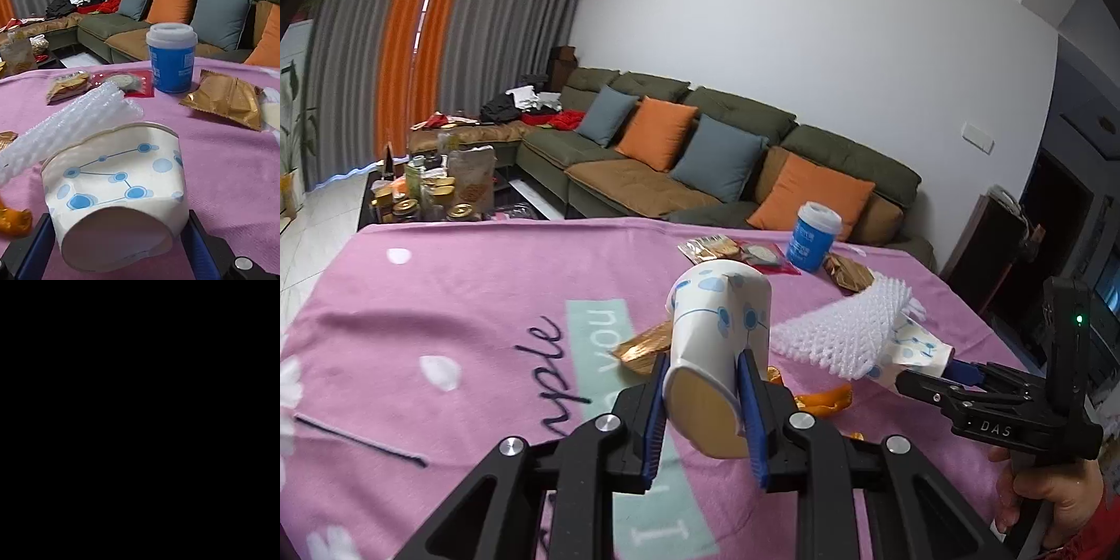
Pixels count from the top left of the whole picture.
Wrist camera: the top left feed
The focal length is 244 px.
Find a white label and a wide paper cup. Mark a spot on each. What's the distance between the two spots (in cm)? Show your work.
White label: at (187, 62), depth ≈ 25.3 cm
Wide paper cup: at (114, 188), depth ≈ 10.1 cm
Offset in the image plane ≈ 14.5 cm
Depth offset = 25.3 − 10.1 = 15.2 cm
Distance = √(offset in the image plane² + depth offset²) = √(14.5² + 15.2²) = 21.0 cm
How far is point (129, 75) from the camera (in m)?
0.31
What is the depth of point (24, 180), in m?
0.20
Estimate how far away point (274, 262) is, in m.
0.12
